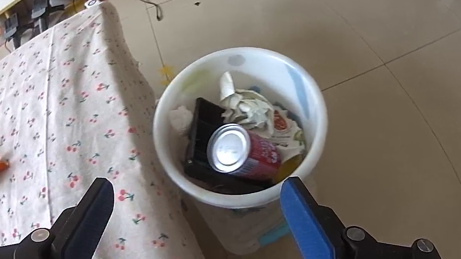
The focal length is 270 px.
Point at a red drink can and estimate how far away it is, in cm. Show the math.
Pixel: (242, 151)
Endpoints: (233, 174), (254, 133)
Span in pixels = √((254 − 233)² + (174 − 133)²) = 46 px
True span ≈ 4.7 cm
Depth = focal length × true span ÷ span in pixels = 270 × 4.7 ÷ 46 = 27.6 cm
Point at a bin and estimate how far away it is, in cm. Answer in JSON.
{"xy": [315, 106], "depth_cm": 26.1}
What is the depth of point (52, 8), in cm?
101.5
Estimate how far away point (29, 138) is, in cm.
30.8
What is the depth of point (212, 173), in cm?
28.0
